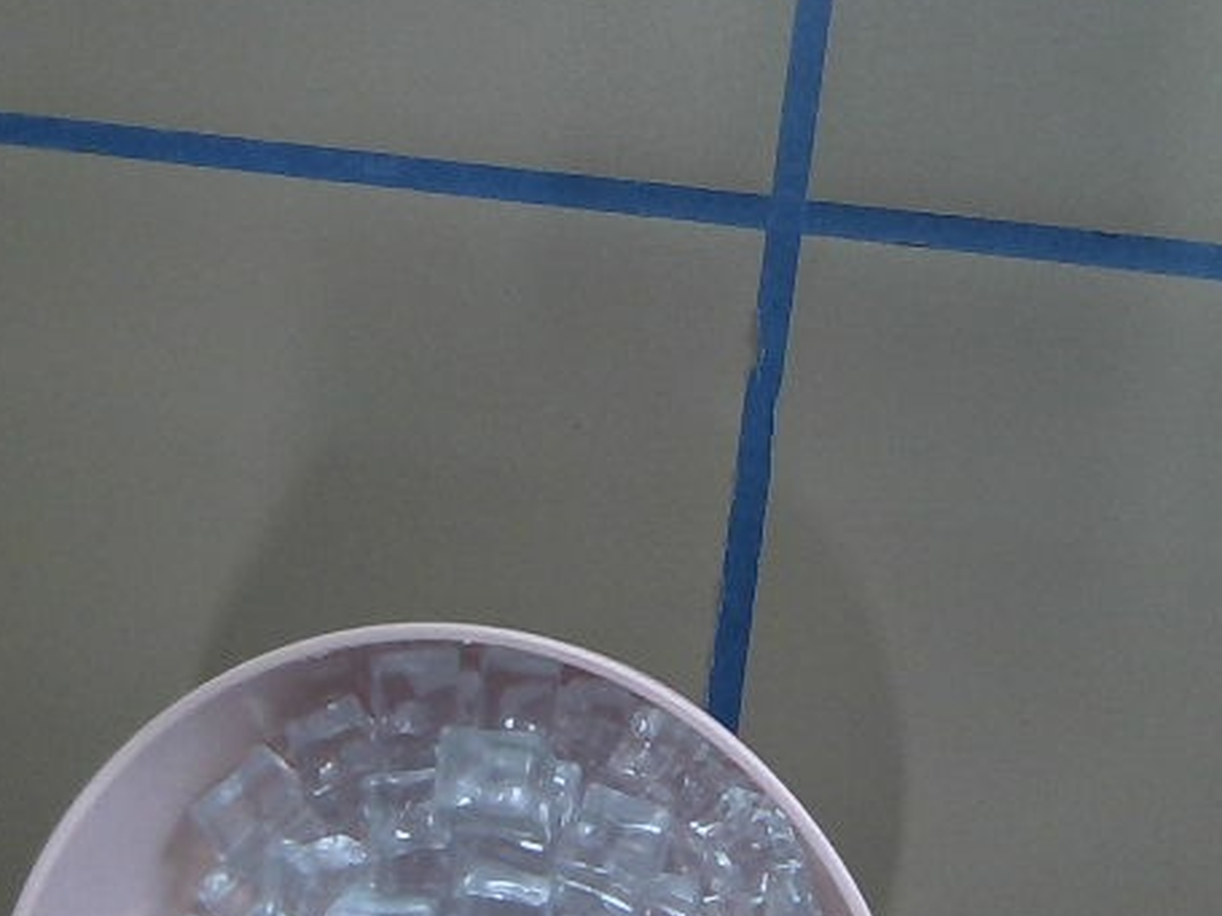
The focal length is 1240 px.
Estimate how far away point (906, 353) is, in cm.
35.4
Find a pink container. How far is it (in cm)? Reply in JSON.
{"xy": [100, 901], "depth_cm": 29.5}
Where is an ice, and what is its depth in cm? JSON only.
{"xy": [613, 847], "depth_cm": 30.0}
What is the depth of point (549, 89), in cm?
36.9
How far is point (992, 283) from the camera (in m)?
0.353
